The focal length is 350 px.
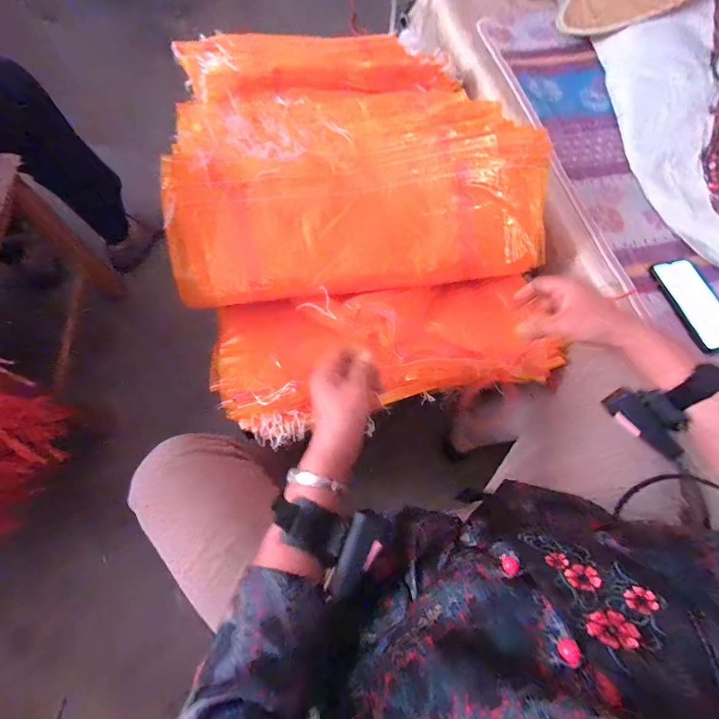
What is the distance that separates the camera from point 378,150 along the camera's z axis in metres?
0.49

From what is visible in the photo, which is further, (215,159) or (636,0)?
(636,0)

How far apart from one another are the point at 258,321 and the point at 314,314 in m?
0.09

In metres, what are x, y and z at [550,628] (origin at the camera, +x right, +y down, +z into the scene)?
(0.097, 0.137, 0.179)

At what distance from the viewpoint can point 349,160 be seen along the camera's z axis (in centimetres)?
48.0

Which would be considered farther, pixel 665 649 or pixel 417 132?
pixel 417 132

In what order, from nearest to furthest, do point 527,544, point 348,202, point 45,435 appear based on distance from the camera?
1. point 527,544
2. point 348,202
3. point 45,435

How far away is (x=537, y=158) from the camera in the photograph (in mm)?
493

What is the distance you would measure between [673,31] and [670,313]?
56.7 cm

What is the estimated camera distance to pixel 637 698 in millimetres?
142

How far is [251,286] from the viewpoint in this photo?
490mm

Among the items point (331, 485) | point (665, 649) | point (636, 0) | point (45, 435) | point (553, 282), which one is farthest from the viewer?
point (636, 0)

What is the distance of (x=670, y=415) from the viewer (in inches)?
12.85

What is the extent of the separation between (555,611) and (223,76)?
91.1cm

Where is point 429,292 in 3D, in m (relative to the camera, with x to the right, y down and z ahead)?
(0.105, -0.102, 0.534)

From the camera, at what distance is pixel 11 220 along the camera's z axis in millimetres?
642

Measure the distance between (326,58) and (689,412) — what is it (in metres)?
0.88

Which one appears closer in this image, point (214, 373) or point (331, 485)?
point (331, 485)

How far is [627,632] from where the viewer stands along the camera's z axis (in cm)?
16.8

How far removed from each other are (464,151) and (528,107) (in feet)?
1.18

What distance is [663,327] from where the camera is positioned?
0.53 metres

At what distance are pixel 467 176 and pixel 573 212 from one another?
256 mm

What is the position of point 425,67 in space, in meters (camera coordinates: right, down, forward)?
(0.138, -0.610, 0.737)
